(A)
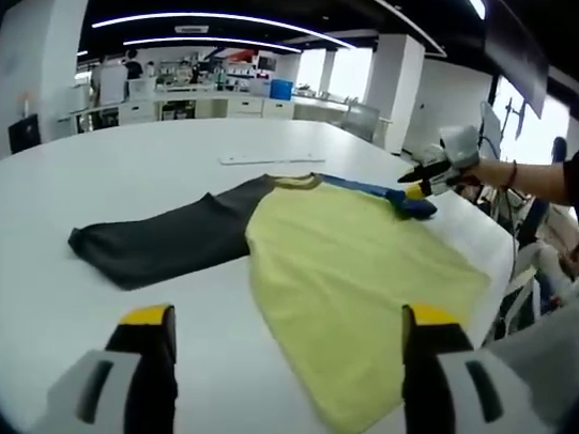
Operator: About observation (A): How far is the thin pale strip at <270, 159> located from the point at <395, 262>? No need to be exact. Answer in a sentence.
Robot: The distance separating the thin pale strip at <270, 159> and the point at <395, 262> is roughly 41 cm.
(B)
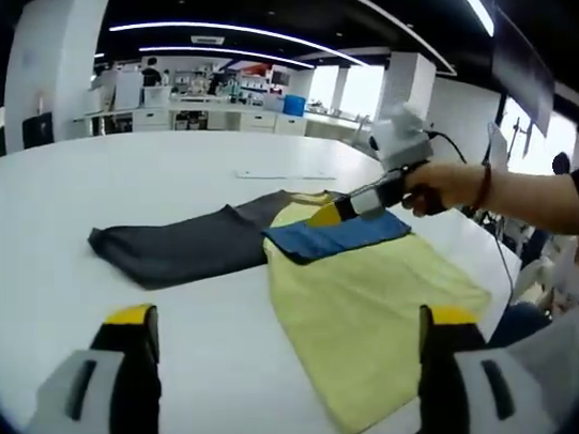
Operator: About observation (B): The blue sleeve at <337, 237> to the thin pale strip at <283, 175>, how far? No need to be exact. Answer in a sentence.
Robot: The segment joining the blue sleeve at <337, 237> and the thin pale strip at <283, 175> has a length of 29 cm.
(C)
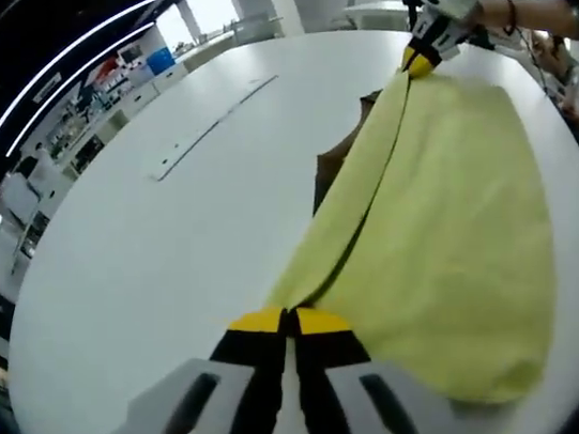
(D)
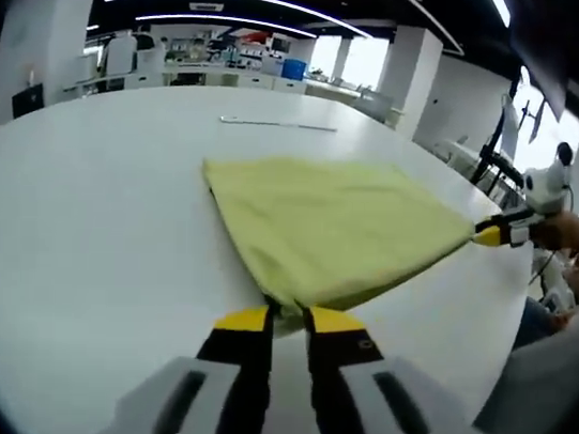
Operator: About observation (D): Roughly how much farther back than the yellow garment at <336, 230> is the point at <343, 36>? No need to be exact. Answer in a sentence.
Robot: Along the viewing axis, the point at <343, 36> lies beyond the yellow garment at <336, 230> by 477 cm.
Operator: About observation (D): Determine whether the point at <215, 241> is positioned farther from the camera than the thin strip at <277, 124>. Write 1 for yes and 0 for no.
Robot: 0
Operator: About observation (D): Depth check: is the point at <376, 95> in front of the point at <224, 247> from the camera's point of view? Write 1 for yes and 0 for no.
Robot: 0
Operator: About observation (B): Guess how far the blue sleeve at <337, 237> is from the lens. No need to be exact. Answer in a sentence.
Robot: Measured from the camera, the blue sleeve at <337, 237> is 38 cm away.
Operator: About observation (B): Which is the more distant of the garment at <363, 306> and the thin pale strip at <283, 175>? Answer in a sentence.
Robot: Checking the garment at <363, 306> against the thin pale strip at <283, 175>, the farther from the camera turns out to be the thin pale strip.
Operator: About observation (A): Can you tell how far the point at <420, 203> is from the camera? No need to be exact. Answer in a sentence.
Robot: The camera depth at the point at <420, 203> is 46 cm.
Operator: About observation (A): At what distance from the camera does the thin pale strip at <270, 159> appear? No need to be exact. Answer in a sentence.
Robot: The camera is separated from the thin pale strip at <270, 159> by 58 cm.
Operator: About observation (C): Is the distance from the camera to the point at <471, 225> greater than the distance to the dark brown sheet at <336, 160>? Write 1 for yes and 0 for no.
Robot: 0
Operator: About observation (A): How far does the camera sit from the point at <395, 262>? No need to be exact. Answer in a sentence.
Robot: The distance between the camera and the point at <395, 262> comes out to 31 cm.
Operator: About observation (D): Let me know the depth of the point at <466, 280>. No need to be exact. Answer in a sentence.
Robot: Along the camera's viewing axis, the point at <466, 280> is 20 cm out.
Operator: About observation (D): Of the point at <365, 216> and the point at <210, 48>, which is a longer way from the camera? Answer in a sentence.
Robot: Between the point at <365, 216> and the point at <210, 48>, the one lying at greater depth is the point at <210, 48>.
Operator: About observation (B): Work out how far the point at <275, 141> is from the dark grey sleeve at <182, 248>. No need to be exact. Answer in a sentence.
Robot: The Euclidean distance from the point at <275, 141> to the dark grey sleeve at <182, 248> measures 79 cm.
